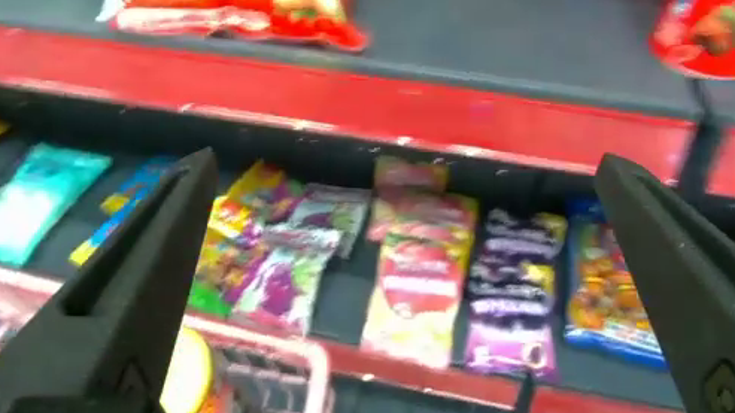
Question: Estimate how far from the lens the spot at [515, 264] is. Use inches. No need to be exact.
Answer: 26 in, roughly.

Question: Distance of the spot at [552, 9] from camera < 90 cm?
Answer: yes

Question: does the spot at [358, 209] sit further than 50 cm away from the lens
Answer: yes

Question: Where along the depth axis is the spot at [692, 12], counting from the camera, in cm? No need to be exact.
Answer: About 29 cm.

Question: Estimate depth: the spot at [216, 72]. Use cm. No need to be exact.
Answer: Somewhere near 32 cm.

